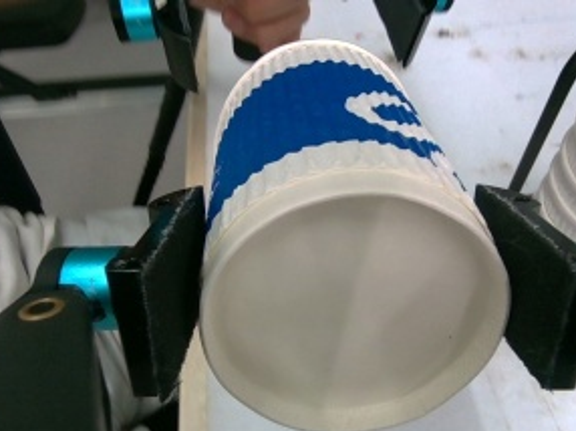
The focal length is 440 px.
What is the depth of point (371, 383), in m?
0.09
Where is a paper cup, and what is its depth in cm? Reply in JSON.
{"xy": [355, 297], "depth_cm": 7.8}
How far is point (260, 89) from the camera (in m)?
0.10
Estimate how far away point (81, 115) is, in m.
1.35
